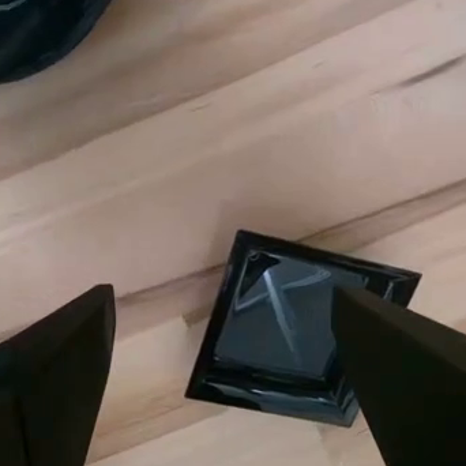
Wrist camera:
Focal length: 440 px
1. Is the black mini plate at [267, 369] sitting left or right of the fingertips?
right
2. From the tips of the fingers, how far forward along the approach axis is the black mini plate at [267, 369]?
about 1.3 inches
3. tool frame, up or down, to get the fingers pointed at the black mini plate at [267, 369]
down
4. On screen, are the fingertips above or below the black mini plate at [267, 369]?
above
